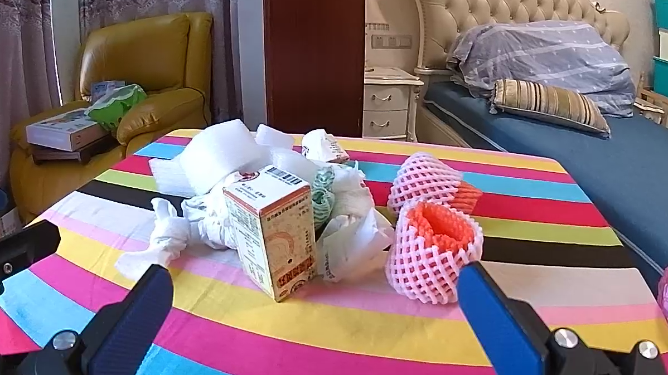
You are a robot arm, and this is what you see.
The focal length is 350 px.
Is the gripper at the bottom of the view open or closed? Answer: It is open
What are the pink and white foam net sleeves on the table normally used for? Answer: They are used to cushion and protect fruit from bruising.
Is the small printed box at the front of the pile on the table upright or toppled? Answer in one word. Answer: Upright
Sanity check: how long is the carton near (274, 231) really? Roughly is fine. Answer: 11 centimetres
